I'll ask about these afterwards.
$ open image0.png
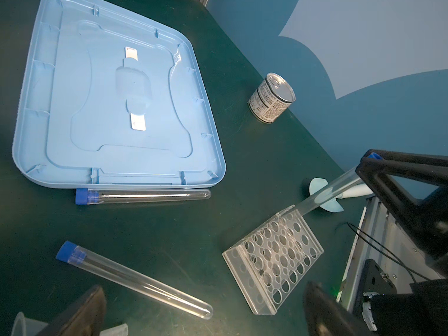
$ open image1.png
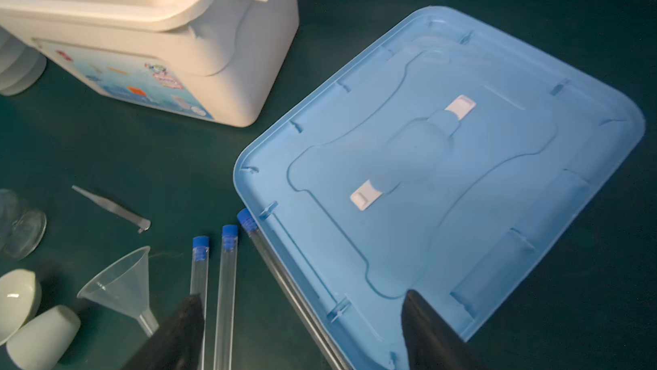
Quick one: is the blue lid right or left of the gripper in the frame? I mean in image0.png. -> Left
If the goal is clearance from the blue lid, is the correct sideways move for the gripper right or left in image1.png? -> Left
